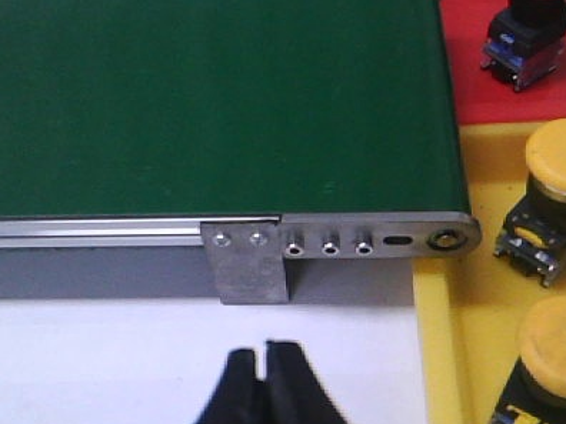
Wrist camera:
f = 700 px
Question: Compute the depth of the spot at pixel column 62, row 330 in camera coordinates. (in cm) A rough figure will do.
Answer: Approximately 34 cm.

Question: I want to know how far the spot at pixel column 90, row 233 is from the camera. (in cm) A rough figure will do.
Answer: Approximately 30 cm.

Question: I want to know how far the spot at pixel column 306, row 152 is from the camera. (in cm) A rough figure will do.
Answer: Approximately 31 cm.

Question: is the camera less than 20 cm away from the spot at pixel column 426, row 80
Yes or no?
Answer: No.

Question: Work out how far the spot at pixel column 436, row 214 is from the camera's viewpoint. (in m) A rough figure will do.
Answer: Approximately 0.28 m.

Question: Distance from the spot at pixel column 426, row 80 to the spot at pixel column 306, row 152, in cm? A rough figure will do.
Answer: Approximately 7 cm.

